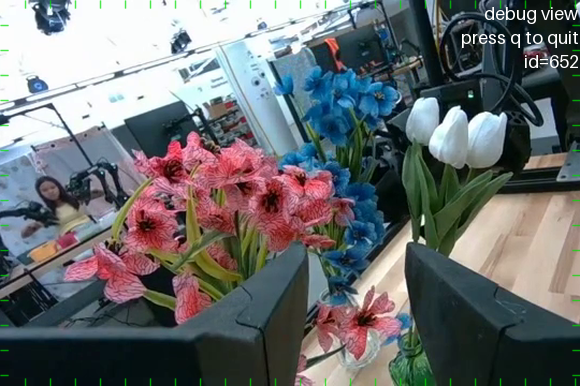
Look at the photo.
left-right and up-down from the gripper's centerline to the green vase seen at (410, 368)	Right 8 centimetres and down 25 centimetres
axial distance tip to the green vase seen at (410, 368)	19 centimetres
